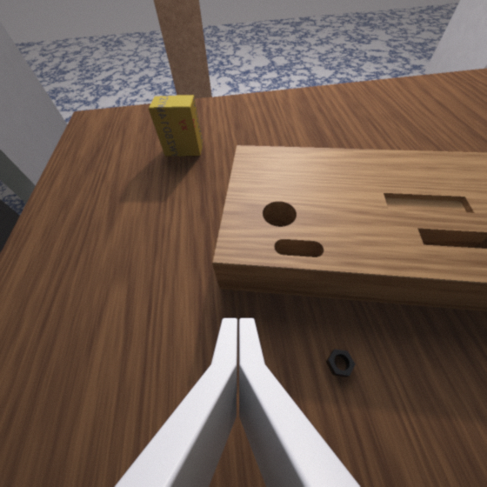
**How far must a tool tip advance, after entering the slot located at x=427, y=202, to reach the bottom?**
0.4 centimeters

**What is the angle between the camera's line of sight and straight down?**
35°

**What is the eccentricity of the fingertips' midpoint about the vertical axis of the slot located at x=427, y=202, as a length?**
15.4 centimeters

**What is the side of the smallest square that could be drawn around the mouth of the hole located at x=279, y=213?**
2.3 centimeters

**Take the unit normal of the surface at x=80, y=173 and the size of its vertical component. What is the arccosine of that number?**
0°

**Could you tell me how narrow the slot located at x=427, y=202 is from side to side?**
1.5 centimeters

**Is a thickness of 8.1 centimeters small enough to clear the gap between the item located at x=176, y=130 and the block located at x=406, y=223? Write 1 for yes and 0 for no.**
0

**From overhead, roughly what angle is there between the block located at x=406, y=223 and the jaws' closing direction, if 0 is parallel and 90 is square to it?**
6°

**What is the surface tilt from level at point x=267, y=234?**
0°

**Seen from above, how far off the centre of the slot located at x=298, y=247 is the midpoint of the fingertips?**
6.6 centimeters

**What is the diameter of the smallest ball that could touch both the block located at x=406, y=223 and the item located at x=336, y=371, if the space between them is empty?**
3.4 centimeters

